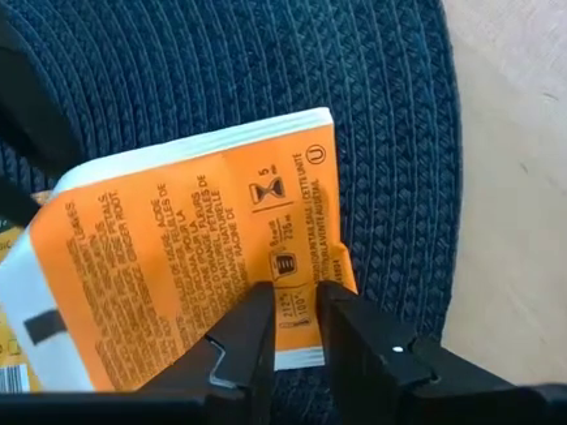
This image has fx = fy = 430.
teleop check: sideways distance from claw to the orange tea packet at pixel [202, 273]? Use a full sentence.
Lining my fingers up with the orange tea packet at pixel [202, 273] takes a sideways move of 1.0 inches to the left.
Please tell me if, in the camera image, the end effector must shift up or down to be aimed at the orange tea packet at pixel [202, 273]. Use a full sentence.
To point straight at the orange tea packet at pixel [202, 273], the robot's hand shifts in its camera picture up.
